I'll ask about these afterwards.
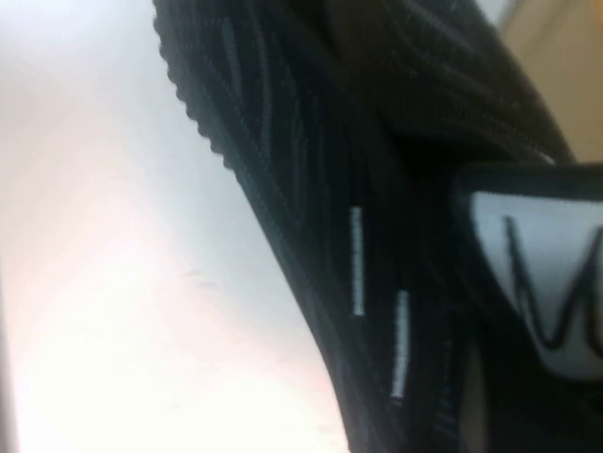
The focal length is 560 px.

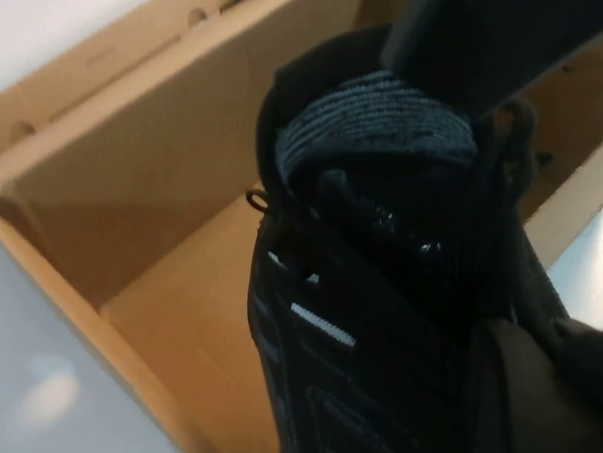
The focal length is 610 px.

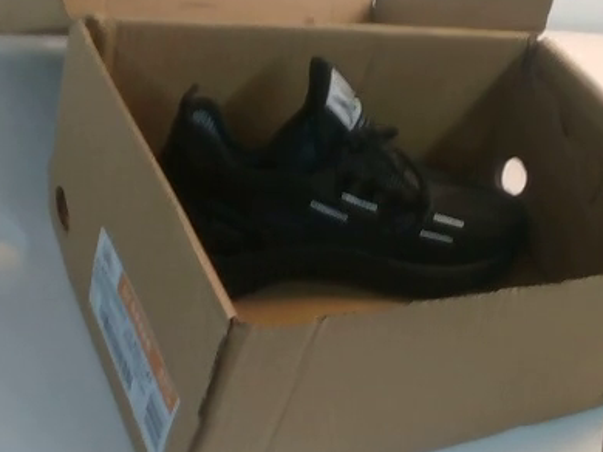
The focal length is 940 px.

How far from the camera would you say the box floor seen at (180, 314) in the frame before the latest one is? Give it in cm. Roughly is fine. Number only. 42
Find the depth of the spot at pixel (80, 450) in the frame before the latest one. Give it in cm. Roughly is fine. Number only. 37
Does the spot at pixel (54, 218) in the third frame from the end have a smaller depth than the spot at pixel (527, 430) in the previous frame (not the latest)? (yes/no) No.
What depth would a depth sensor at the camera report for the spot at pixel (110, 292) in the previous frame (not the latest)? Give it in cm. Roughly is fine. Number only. 43
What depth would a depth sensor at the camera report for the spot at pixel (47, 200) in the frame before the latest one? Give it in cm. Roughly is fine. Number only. 35
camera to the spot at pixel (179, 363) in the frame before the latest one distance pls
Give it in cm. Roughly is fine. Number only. 40
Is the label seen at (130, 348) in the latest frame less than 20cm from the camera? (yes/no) No.
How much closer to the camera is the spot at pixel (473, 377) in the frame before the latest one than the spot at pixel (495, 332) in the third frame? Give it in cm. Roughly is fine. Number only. 31
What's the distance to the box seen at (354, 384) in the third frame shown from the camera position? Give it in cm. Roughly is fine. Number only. 40
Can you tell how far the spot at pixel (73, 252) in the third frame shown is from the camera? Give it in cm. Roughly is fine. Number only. 50
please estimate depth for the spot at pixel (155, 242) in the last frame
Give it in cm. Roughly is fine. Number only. 40
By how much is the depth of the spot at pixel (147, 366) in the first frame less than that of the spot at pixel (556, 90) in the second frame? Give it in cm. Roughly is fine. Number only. 6
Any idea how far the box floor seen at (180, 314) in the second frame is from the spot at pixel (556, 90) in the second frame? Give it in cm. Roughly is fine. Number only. 29
